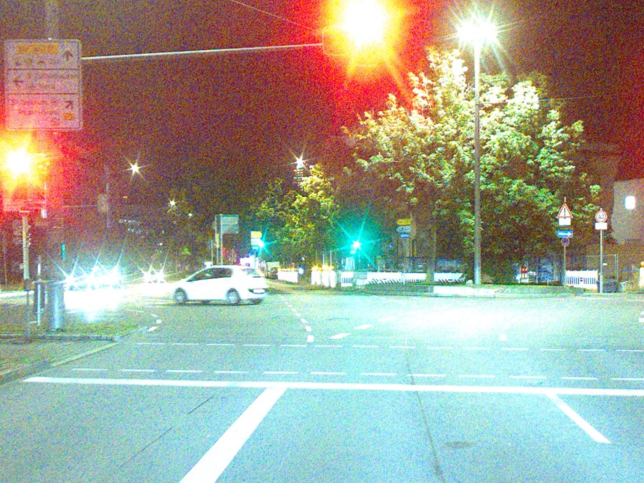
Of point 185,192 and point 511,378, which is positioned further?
point 185,192

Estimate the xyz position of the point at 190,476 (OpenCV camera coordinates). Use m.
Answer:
(-0.95, 1.63, 6.72)

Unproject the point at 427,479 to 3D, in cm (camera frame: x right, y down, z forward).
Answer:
(76, 164, 652)

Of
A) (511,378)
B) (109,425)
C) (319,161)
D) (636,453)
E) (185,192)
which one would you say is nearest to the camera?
(636,453)

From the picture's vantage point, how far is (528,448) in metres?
7.62

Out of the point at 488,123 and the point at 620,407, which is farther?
the point at 488,123

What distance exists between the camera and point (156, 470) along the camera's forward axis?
22.8ft

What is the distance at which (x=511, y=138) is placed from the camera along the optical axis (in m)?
46.5

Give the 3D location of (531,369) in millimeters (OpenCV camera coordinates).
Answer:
(3127, 1811, 13374)

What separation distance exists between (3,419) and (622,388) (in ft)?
23.5

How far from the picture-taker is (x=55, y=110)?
19.2 metres

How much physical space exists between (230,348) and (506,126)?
3726 cm

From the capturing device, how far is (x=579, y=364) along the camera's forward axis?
13894mm

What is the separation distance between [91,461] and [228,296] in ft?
92.3

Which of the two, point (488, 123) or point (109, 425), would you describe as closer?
point (109, 425)

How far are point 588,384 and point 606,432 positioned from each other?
10.7 ft

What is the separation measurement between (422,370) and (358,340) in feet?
18.1

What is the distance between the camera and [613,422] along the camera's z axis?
8.78m

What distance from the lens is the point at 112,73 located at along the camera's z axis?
19469 mm

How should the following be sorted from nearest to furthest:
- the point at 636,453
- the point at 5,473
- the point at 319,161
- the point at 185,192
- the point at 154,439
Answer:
1. the point at 5,473
2. the point at 636,453
3. the point at 154,439
4. the point at 185,192
5. the point at 319,161

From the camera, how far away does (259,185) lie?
69.8m

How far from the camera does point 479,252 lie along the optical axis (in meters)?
44.7

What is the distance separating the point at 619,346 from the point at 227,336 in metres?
8.07
